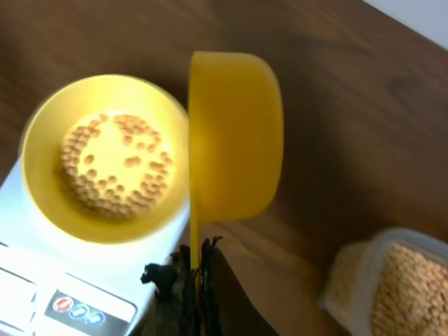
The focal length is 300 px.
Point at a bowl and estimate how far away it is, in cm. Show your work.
Pixel: (107, 94)
Edges: (104, 76), (104, 243)
Size in pixels = 243 - 76 = 167 px
Real size ≈ 11.5 cm
Distance from the camera = focal length × real size / size in pixels = 300 × 11.5 / 167 = 20.7 cm
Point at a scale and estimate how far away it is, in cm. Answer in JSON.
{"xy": [38, 283], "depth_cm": 24.4}
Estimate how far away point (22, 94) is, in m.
0.280
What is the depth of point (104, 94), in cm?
22.5
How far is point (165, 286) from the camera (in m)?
0.076
